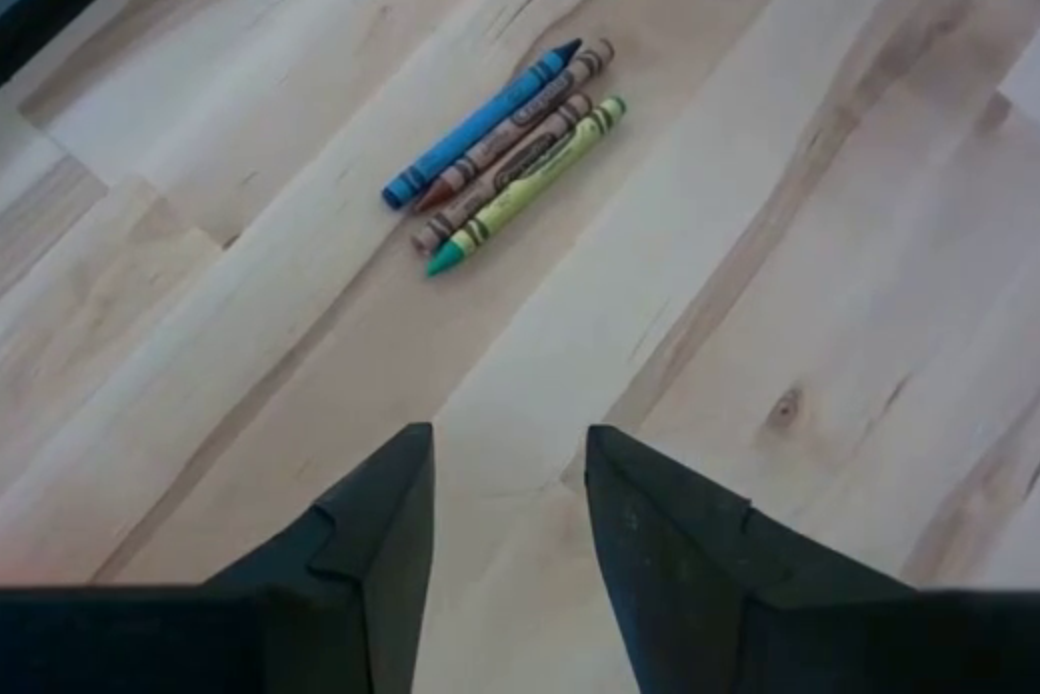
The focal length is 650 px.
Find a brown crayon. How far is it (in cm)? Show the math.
Location: (491, 185)
Edges: (416, 248), (587, 97)
Apparent size = sqrt((587 - 416)^2 + (248 - 97)^2) = 228 px
True size ≈ 8.1 cm
Depth = focal length * true size / apparent size = 650 * 8.1 / 228 = 23.1 cm
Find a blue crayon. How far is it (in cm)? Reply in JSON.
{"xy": [521, 91], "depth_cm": 22.4}
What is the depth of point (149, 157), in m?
0.218
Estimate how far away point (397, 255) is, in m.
0.219
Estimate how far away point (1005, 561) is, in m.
0.215
